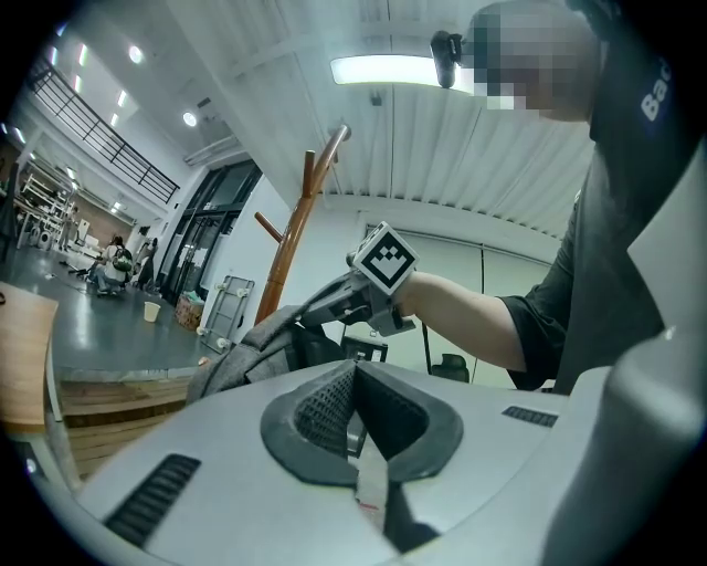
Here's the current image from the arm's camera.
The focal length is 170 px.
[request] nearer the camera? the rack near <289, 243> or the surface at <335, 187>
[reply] the rack near <289, 243>
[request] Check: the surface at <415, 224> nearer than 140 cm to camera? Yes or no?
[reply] no
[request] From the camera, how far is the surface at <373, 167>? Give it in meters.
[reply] about 1.677 m
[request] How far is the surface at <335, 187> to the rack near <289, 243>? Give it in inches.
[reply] about 86.4 in
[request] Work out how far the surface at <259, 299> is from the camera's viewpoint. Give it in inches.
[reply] about 82.0 in
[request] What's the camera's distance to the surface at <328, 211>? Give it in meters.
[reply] about 2.311 m
